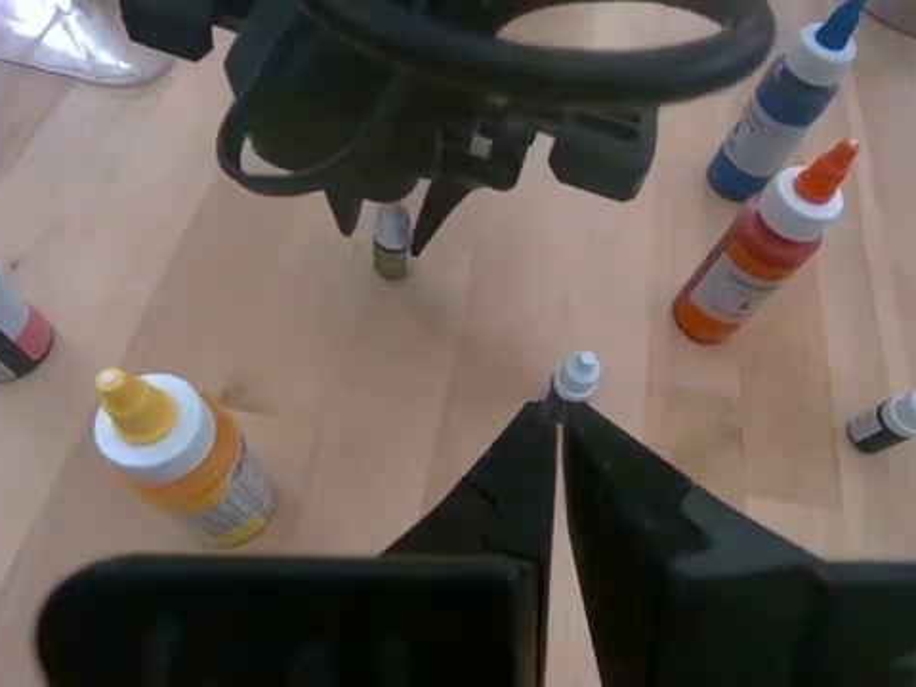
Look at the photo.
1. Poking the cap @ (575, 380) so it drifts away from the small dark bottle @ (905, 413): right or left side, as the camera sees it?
right
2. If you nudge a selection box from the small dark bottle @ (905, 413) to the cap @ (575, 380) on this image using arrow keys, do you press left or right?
left
